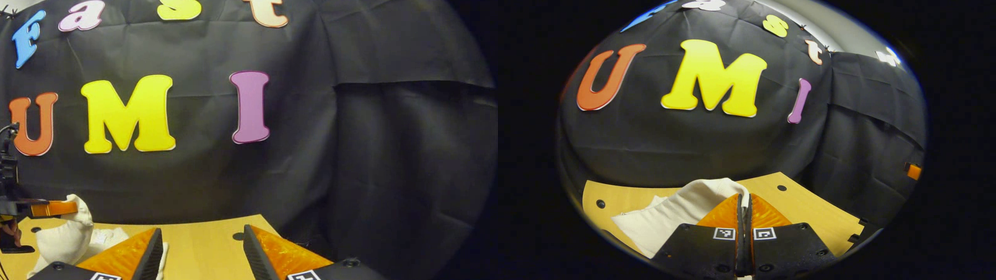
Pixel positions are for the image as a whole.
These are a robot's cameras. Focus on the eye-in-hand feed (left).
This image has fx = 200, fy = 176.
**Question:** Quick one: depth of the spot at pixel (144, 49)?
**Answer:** roughly 60.9 cm

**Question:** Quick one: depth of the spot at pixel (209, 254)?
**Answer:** roughly 52.7 cm

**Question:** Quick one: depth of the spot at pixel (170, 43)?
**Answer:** roughly 64.0 cm

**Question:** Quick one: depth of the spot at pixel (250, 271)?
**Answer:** roughly 46.3 cm

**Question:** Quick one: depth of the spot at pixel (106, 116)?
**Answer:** roughly 57.8 cm

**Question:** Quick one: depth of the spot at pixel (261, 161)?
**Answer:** roughly 80.1 cm

